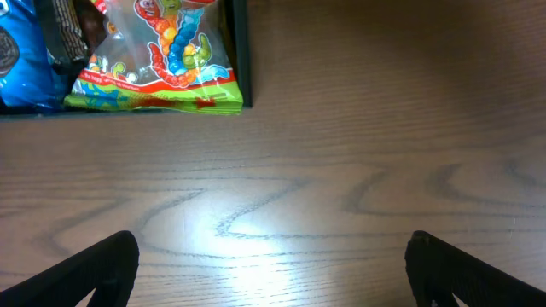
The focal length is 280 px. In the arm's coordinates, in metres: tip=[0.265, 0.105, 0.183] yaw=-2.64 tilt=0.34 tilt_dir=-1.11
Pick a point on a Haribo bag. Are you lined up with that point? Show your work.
Haribo bag: at (159, 67)
Where the gripper would land: (268, 168)
Error right in the image ~ -0.073 m
Error up in the image ~ 0.082 m
Image right, in the arm's axes = (cos(yaw), sin(yaw)) = (cos(-2.64), sin(-2.64)) = (-0.877, -0.481)
Image up, in the arm's axes = (-sin(yaw), cos(yaw)) = (0.481, -0.877)
Move = error right * image right + error up * image up = -0.073 * (-0.877, -0.481) + 0.082 * (0.481, -0.877) = (0.103, -0.037) m
Target = tip + move = (0.265, 0.105) + (0.103, -0.037) = (0.368, 0.068) m
Length of the move = sqrt(0.103**2 + (-0.037)**2) = 0.109 m
Lined up (within 0.02 m)? 0.109 >= 0.02, so no
